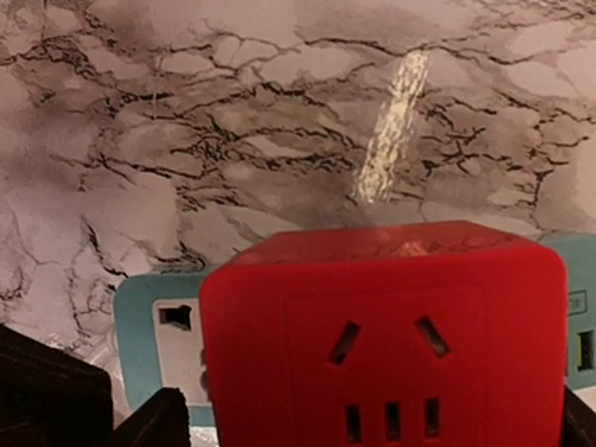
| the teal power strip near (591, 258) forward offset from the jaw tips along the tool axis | 4 cm |
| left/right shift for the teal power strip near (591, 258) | 7 cm right |
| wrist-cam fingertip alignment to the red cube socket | 1 cm right / 3 cm up |
